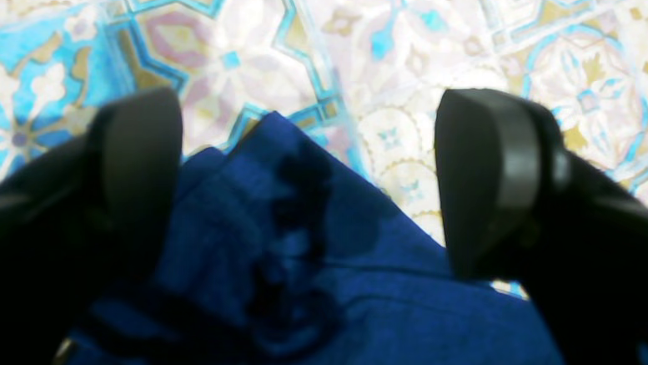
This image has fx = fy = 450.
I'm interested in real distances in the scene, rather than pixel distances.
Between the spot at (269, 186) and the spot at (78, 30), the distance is 10 cm.
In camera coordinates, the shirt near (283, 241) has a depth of 20 cm.
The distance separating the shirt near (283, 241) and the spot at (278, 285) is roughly 2 cm.
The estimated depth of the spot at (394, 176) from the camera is 22 cm.
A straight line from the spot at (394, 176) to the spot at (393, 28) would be 7 cm long.
